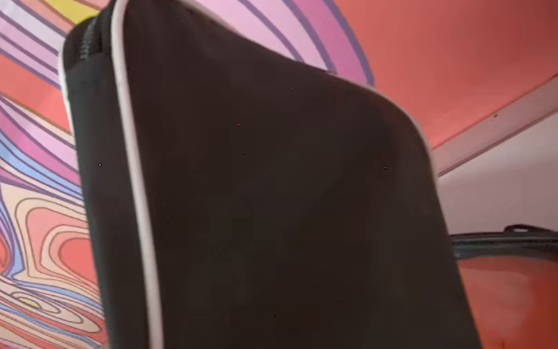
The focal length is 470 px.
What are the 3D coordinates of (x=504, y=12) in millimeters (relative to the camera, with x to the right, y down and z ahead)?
(129, -94, 327)

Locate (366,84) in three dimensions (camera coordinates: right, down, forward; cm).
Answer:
(5.8, -6.1, 36.2)

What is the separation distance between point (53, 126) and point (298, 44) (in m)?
0.218

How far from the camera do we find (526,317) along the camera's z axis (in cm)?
26.4

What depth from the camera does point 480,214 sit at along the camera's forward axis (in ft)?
1.144

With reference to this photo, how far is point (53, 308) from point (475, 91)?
58.3 centimetres

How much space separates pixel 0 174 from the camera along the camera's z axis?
42.3 centimetres

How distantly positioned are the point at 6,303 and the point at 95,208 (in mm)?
681

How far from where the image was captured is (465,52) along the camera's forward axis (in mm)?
348

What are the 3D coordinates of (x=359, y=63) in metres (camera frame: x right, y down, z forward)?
(0.052, -0.073, 0.348)

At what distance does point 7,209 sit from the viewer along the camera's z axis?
46.7 cm

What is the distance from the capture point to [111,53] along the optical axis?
91 mm

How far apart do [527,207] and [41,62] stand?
332mm

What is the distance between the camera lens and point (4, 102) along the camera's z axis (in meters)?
0.352

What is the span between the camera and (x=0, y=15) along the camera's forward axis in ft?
0.958

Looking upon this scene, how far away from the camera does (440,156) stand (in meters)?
0.400
